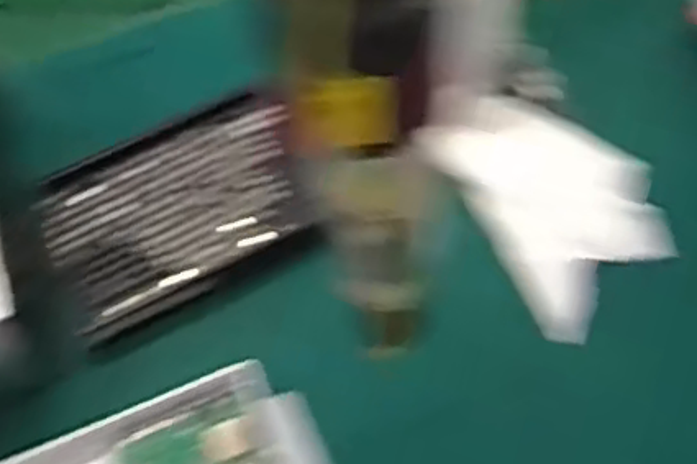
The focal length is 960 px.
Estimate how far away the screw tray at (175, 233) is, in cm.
48.4
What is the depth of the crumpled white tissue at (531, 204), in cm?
46.8
